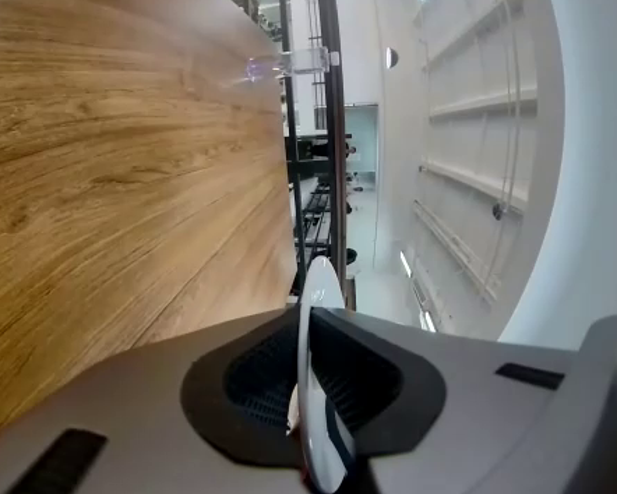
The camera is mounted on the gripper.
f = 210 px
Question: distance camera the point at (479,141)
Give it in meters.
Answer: 2.47m

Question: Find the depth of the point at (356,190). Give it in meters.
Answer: 5.00m

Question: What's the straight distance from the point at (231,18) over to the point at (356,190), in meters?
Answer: 5.03m

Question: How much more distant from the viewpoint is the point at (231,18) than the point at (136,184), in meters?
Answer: 0.07m

